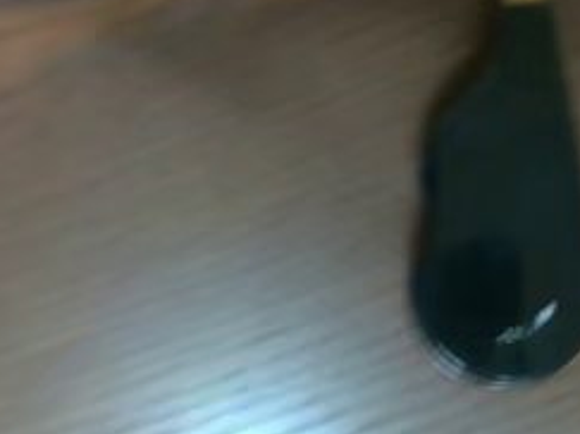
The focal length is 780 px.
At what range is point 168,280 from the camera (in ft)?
0.646

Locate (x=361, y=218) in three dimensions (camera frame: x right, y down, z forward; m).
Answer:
(0.018, 0.000, 0.191)

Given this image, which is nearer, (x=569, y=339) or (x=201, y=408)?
(x=569, y=339)

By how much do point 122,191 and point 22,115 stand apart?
0.028m

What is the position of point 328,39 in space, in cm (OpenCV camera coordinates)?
(1.0, -4.1, 18.6)

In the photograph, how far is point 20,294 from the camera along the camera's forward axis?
200mm

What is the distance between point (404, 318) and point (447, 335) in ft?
0.061

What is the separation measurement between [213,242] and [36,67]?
56 mm

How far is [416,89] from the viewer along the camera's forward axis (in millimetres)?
186

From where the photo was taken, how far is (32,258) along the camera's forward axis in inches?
7.83

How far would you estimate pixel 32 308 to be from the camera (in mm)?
201

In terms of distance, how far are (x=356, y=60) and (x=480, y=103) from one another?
1.26 inches

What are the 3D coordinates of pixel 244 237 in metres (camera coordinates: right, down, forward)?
(-0.010, 0.005, 0.194)

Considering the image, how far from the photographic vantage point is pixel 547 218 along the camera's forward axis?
0.171 meters

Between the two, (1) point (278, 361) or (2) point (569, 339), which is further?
(1) point (278, 361)

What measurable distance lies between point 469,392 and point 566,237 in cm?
5.1

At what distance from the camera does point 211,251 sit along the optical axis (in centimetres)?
19.5

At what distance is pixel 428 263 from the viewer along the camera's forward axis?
17.8 centimetres

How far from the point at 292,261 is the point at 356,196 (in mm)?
23

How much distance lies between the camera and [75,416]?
20.4 cm

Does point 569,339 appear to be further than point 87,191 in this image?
No
